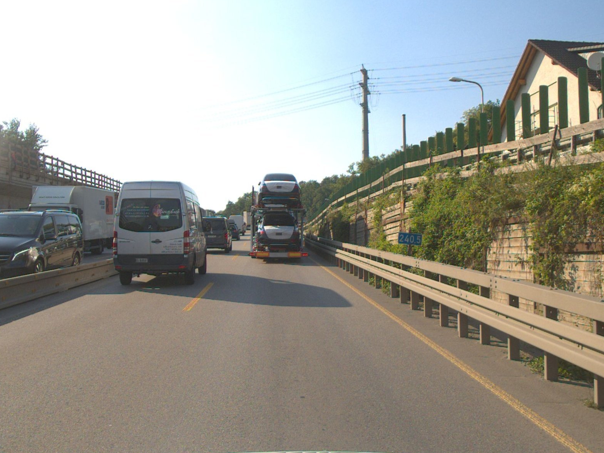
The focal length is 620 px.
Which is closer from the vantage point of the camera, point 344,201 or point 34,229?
point 34,229

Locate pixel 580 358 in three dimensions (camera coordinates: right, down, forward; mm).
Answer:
(2399, 1082, 5430)

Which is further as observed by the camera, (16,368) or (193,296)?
(193,296)

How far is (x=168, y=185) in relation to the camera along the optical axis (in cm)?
1504

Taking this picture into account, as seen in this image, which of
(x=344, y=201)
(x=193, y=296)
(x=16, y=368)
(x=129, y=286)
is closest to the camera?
(x=16, y=368)

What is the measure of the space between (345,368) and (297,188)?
19.5 meters

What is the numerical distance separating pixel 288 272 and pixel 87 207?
1435 centimetres

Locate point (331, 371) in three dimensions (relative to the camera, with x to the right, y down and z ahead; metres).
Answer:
(0.31, 1.46, 6.59)

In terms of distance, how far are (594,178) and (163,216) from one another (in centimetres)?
991

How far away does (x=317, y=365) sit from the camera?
684 centimetres

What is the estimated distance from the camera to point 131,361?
272 inches

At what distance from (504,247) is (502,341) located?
3457 millimetres

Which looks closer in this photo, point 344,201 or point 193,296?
point 193,296

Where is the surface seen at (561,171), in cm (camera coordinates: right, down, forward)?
(388, -78, 937)

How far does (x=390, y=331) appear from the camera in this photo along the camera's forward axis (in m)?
9.23

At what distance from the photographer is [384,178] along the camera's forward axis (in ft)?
72.9

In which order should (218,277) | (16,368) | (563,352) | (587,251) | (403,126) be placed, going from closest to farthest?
(563,352) → (16,368) → (587,251) → (218,277) → (403,126)

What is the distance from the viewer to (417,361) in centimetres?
723

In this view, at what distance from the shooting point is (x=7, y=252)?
1535 centimetres

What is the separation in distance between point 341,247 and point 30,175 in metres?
23.6

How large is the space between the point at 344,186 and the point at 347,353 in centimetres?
2658

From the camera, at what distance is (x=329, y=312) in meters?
11.1

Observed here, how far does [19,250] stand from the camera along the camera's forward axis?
50.3 ft
